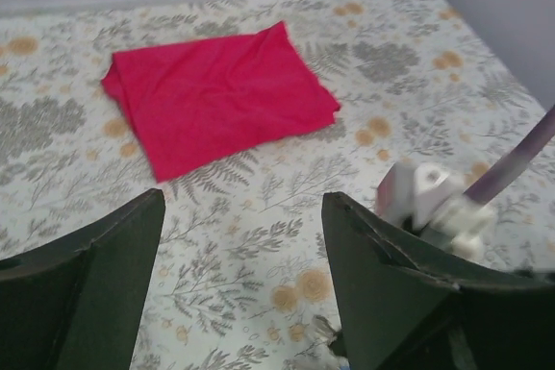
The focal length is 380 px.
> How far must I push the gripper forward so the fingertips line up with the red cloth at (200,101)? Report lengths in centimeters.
31.8 centimetres
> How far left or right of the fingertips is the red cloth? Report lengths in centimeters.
6.7 centimetres left
